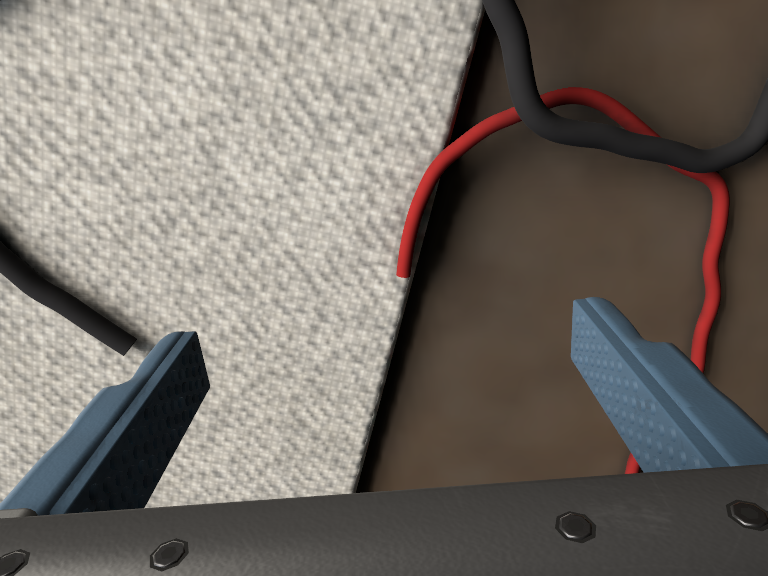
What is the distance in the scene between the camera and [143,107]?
0.876ft

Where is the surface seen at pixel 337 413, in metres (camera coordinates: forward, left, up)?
(0.335, 0.029, -0.078)

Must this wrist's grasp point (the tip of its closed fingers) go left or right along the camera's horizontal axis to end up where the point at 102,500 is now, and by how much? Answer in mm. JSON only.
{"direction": "left", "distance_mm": 56}

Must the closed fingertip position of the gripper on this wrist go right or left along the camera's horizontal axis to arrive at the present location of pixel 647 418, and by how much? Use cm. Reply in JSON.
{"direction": "right", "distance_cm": 5.4}

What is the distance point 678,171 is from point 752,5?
0.08 m

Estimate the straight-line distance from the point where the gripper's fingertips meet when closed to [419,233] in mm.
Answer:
139

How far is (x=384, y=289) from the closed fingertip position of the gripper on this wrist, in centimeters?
14.2

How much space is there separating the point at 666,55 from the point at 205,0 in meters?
0.23

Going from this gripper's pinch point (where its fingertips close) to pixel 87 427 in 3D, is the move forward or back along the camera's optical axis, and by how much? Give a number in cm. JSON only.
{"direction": "back", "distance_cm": 4.5}

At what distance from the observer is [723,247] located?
0.31m

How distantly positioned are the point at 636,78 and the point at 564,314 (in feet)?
0.44

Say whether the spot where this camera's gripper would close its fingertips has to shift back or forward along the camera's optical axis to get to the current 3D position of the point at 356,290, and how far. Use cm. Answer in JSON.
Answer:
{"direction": "forward", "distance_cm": 14.1}

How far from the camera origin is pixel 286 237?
0.29 meters

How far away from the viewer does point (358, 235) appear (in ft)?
0.96

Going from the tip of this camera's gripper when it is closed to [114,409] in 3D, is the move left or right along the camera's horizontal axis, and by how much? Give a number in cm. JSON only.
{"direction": "left", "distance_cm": 6.2}

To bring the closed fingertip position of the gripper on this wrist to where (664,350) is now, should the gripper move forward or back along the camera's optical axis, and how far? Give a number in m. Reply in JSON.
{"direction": "back", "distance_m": 0.038}

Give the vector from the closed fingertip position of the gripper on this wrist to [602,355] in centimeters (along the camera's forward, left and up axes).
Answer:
(-2.6, -5.5, 0.0)

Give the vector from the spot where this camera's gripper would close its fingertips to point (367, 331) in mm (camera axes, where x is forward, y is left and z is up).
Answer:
(151, 10, -8)

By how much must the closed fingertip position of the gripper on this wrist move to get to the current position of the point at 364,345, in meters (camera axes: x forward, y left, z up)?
(0.154, 0.012, -0.017)

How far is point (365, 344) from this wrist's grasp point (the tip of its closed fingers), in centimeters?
15.5
